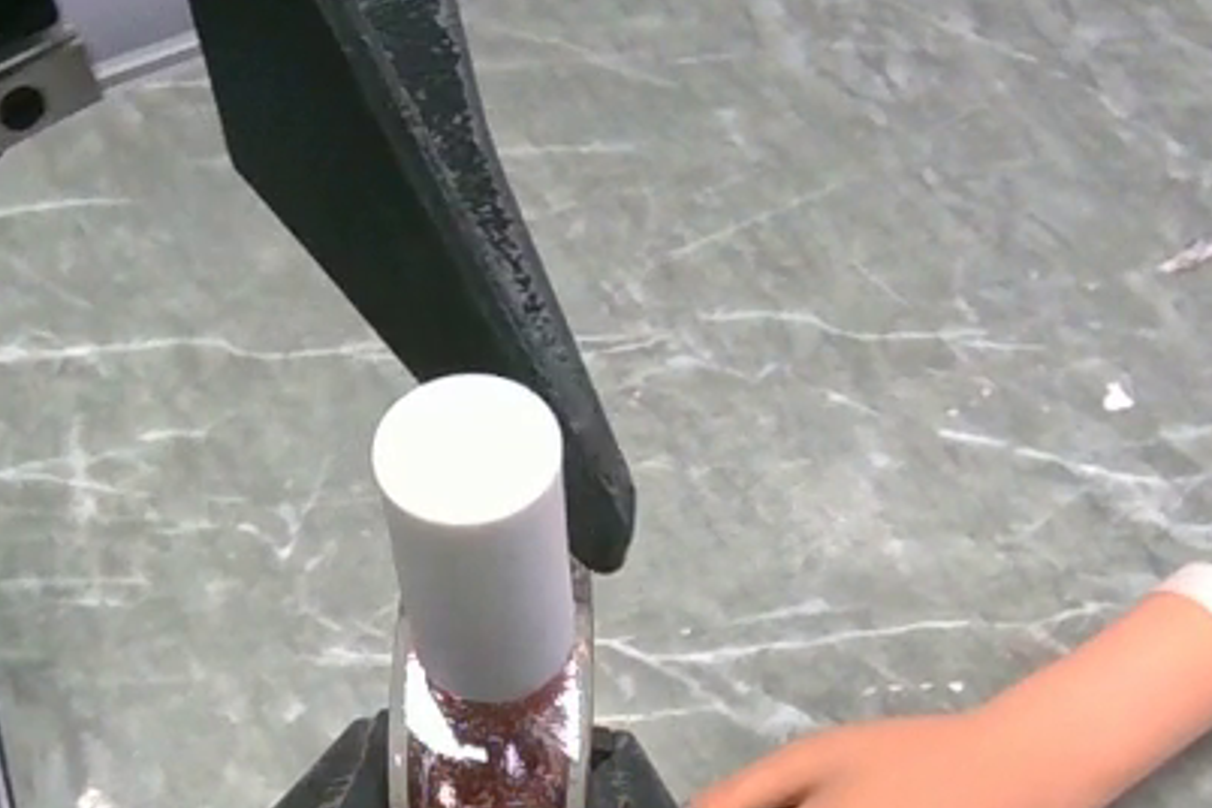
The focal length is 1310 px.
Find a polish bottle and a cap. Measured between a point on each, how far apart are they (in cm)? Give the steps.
Polish bottle: pixel (489, 676), depth ≈ 12.3 cm
Cap: pixel (462, 444), depth ≈ 10.6 cm
Gap across the image ≈ 2.0 cm
Depth gap = 12.3 − 10.6 = 1.7 cm
Distance = √(gap across the image² + depth gap²) = √(2.0² + 1.7²) = 2.6 cm
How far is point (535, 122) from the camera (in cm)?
57.6
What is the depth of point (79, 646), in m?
0.49
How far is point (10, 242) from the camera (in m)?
0.57
